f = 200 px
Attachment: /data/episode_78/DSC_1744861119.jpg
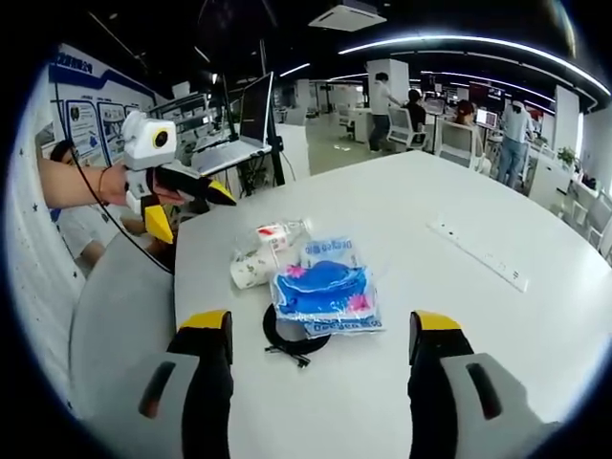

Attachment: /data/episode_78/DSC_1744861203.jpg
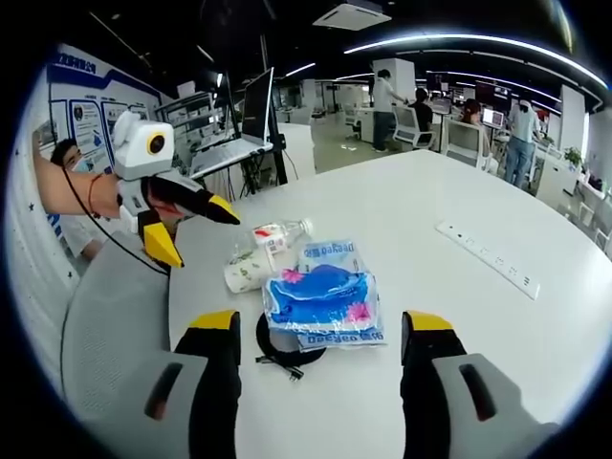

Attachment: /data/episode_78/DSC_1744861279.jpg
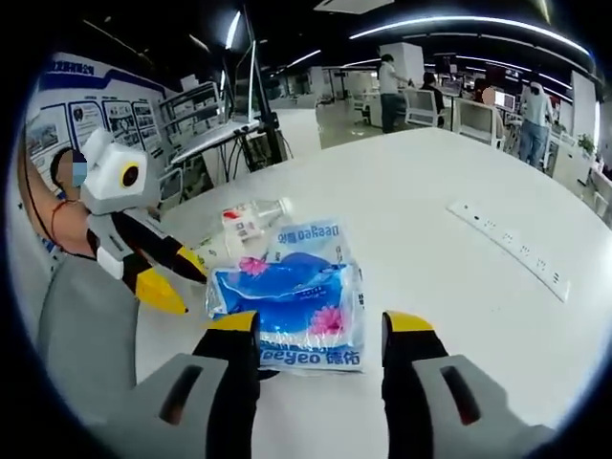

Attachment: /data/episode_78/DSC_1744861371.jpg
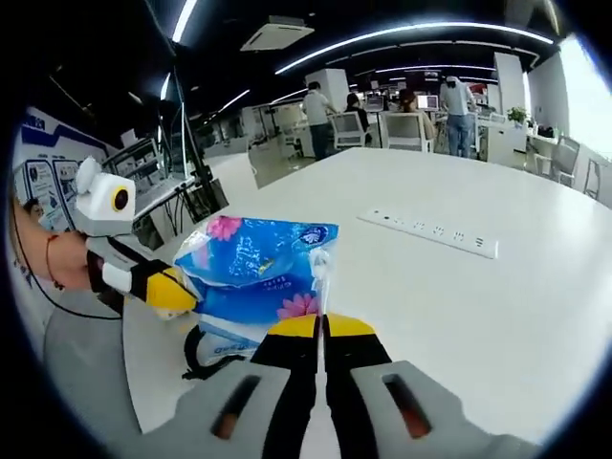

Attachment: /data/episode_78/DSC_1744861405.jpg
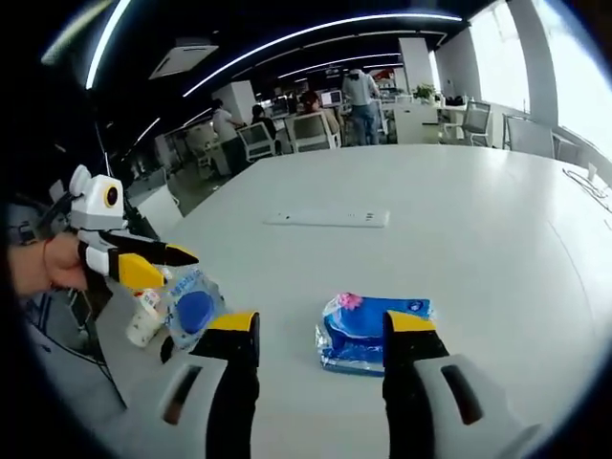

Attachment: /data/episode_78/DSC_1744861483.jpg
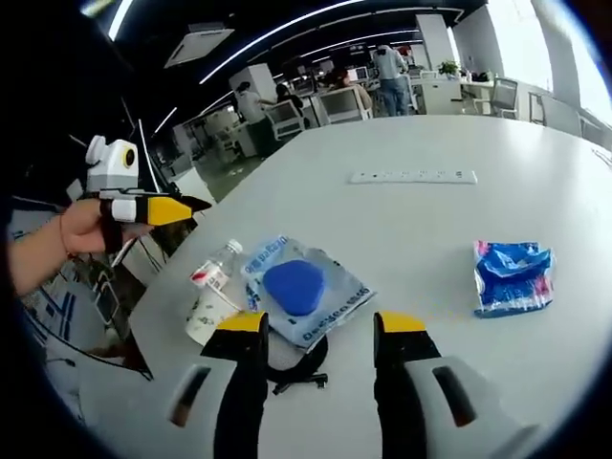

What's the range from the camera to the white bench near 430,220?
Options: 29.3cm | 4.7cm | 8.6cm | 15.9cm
29.3cm
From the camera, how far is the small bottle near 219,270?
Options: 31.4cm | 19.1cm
31.4cm
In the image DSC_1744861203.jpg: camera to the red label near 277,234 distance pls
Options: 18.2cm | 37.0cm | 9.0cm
37.0cm
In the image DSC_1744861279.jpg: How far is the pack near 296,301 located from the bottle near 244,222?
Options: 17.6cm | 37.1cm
17.6cm
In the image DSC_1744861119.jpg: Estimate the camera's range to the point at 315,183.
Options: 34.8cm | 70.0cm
70.0cm
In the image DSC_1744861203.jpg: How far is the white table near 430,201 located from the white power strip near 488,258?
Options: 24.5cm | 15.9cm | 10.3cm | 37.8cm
24.5cm
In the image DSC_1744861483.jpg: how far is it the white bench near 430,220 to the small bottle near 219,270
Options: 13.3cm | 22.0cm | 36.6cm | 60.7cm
36.6cm
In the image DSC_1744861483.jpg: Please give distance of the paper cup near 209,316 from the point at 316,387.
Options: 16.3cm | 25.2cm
16.3cm
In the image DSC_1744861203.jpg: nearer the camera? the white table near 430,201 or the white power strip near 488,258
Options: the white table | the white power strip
the white power strip
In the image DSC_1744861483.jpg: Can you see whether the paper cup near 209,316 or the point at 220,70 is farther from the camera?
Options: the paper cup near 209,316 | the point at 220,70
the point at 220,70
